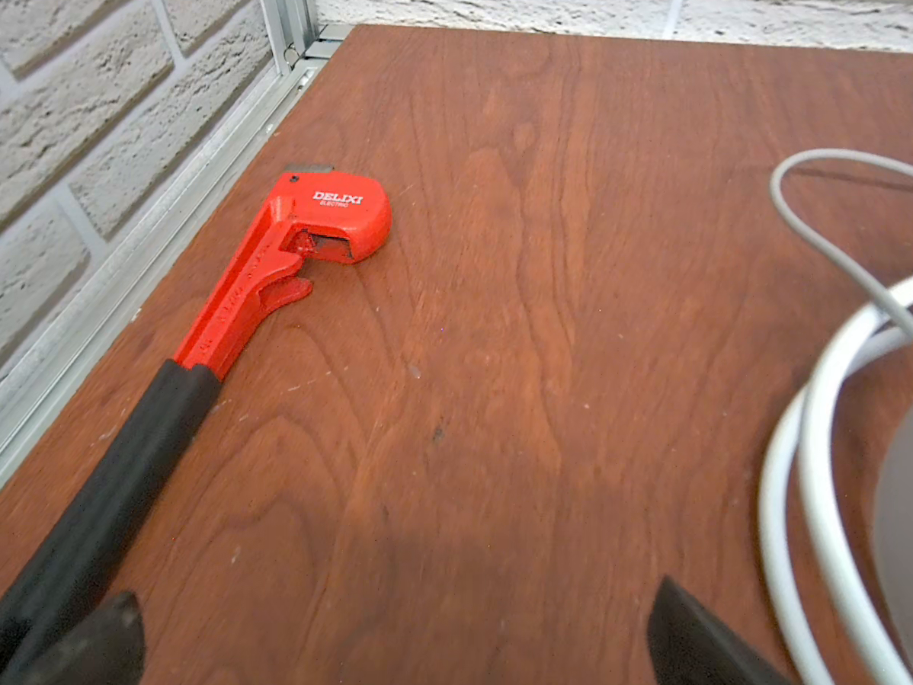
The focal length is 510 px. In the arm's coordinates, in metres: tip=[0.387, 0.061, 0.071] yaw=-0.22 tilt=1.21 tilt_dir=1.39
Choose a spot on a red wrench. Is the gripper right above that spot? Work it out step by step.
Red wrench: at (281, 271)
Spot straight below the gripper: (416, 681)
Offset right in the picture ≈ -0.050 m
Offset up in the picture ≈ 0.133 m
Picture right, in the arm's axes = (cos(yaw), sin(yaw)) = (cos(-0.22), sin(-0.22)) = (0.976, -0.218)
Picture up, in the arm's axes = (-sin(yaw), cos(yaw)) = (0.218, 0.976)
Move = offset right * picture right + offset up * picture up = -0.050 * (0.976, -0.218) + 0.133 * (0.218, 0.976) = (-0.020, 0.141) m
Goal = tip + move = (0.387, 0.061) + (-0.020, 0.141) = (0.367, 0.202) m
Distance to move = sqrt((-0.020)^2 + 0.141^2) = 0.142 m
Lined up (within 0.02 m)? 0.142 >= 0.02, so no
